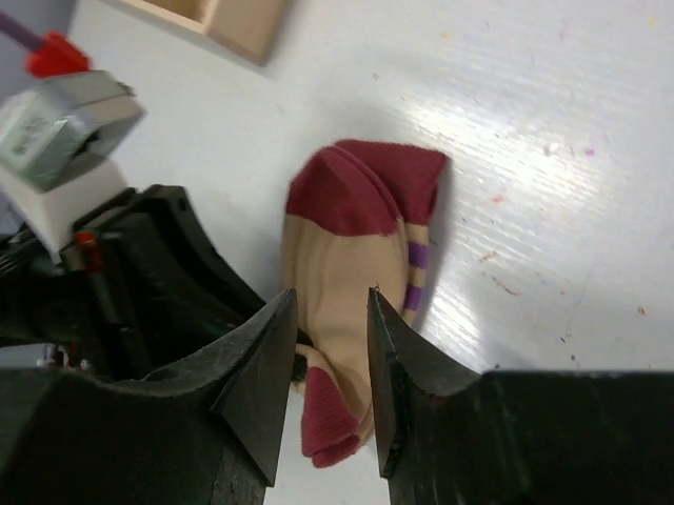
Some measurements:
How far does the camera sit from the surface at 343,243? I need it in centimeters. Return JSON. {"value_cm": 22.4}
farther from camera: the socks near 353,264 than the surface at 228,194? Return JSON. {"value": false}
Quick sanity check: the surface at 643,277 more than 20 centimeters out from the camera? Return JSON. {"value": false}
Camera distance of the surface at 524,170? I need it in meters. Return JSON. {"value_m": 0.183}
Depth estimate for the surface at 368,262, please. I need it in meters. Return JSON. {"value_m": 0.215}
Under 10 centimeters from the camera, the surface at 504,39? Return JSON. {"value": false}
